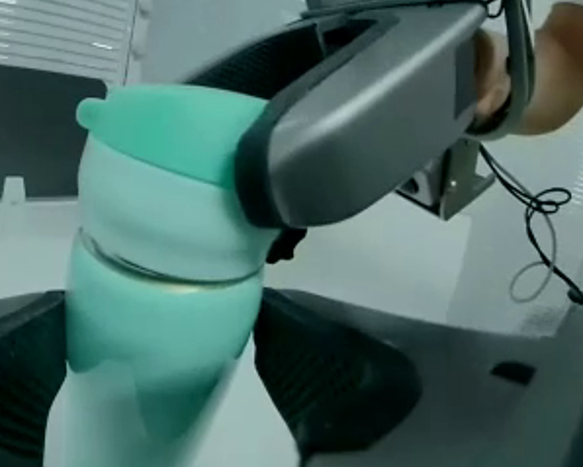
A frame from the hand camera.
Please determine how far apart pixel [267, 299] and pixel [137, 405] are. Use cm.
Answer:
4.8
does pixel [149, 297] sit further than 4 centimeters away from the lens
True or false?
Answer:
true
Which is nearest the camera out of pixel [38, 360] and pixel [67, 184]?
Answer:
pixel [38, 360]
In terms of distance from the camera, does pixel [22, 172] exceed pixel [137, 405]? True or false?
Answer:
true
